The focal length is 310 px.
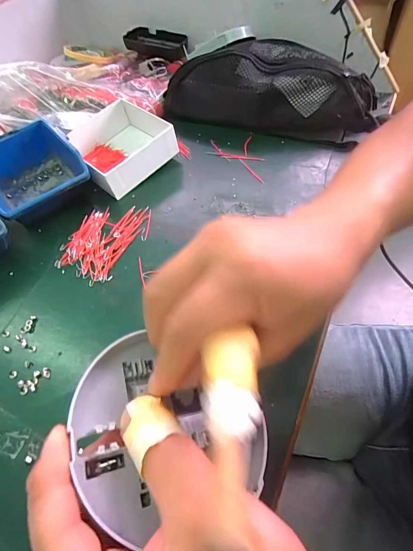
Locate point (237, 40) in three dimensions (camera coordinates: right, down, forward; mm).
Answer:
(42, -325, 431)

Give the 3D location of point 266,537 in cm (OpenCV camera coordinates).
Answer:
(2.2, 9.8, 11.7)

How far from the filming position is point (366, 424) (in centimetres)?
34.8

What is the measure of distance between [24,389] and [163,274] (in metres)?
0.199

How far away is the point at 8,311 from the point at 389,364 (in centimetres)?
42.8

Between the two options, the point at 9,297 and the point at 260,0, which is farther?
the point at 260,0

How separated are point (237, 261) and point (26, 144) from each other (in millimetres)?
417

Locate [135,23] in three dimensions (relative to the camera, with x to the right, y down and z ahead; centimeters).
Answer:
(-12.7, -45.0, 55.6)

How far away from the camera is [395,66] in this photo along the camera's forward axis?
108.3 cm

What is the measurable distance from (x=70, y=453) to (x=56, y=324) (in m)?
0.190

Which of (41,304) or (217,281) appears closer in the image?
(217,281)

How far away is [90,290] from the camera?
0.323m

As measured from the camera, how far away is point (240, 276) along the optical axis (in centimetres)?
13.5

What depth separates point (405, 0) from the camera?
3.137 feet

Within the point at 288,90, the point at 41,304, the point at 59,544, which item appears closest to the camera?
the point at 59,544

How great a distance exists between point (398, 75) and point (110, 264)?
1.314 meters

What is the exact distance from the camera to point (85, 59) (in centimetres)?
51.4

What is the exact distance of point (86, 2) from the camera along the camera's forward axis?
21.70 inches

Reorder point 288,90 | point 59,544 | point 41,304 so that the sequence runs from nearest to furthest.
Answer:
1. point 59,544
2. point 41,304
3. point 288,90

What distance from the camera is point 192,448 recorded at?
132 millimetres

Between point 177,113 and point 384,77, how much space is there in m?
0.309

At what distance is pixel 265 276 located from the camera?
13.5 centimetres

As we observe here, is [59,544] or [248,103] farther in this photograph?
[248,103]
